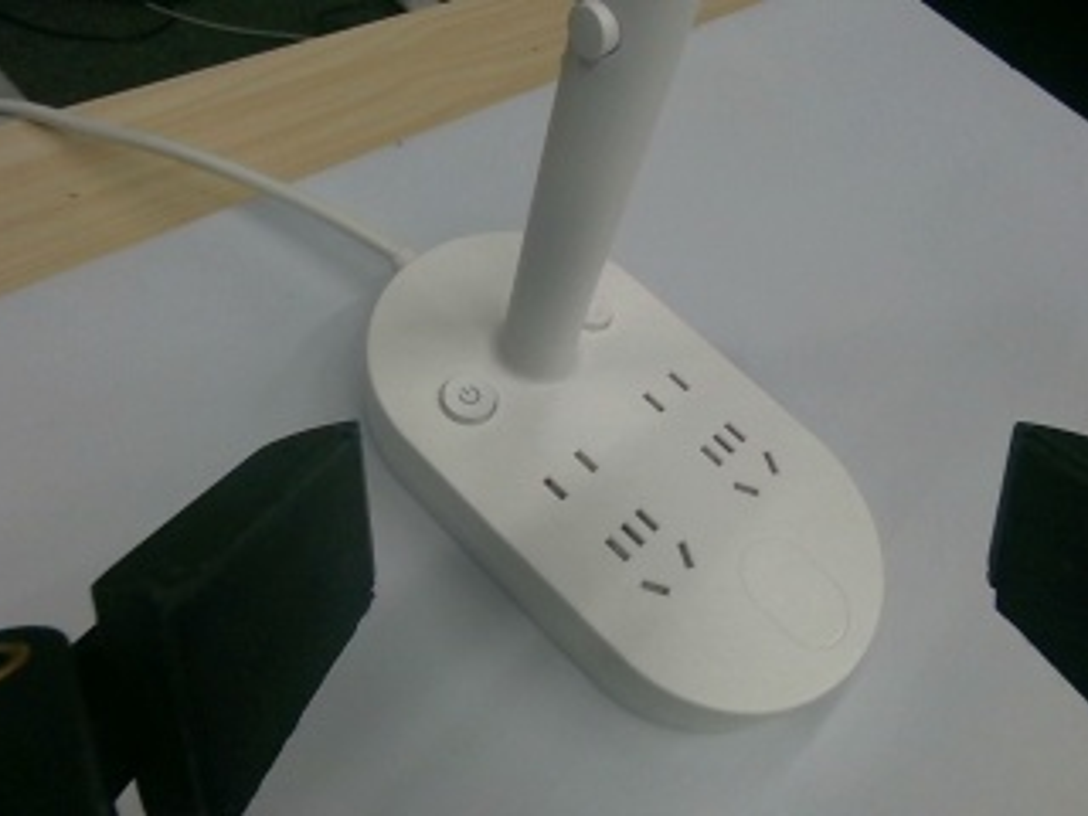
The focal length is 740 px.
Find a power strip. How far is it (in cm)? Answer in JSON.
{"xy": [634, 487], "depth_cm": 21.0}
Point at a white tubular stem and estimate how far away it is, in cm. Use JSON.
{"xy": [589, 161], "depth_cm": 15.6}
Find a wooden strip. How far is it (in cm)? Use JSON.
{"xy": [18, 198], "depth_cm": 26.6}
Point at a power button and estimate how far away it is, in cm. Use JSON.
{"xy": [470, 396], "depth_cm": 20.9}
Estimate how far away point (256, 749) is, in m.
0.070
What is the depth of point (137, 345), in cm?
22.7
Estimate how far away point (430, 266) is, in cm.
23.2
